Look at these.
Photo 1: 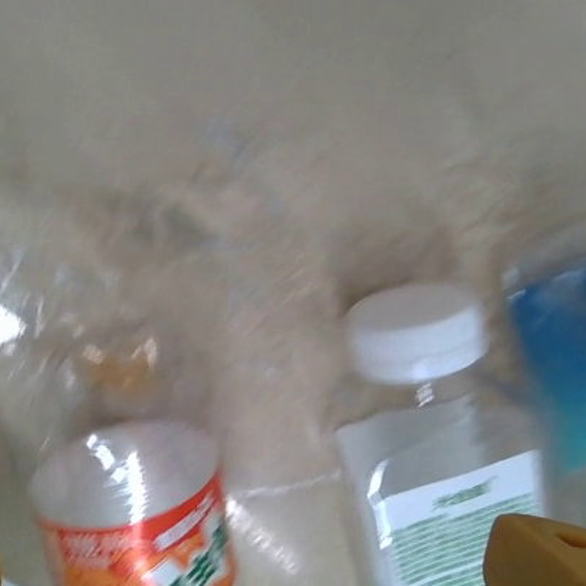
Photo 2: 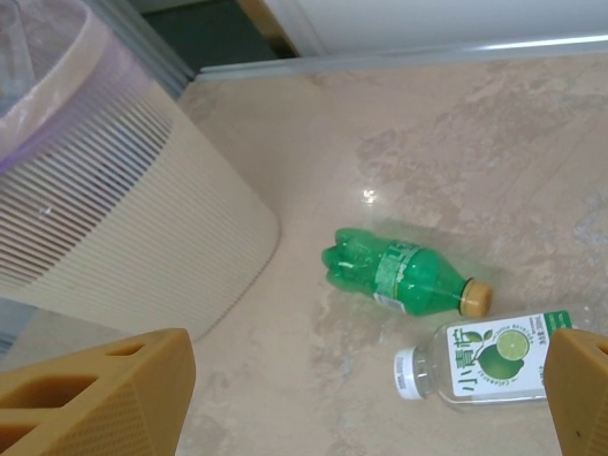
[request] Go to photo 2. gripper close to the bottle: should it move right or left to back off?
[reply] Left.
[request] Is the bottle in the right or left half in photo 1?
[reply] Left.
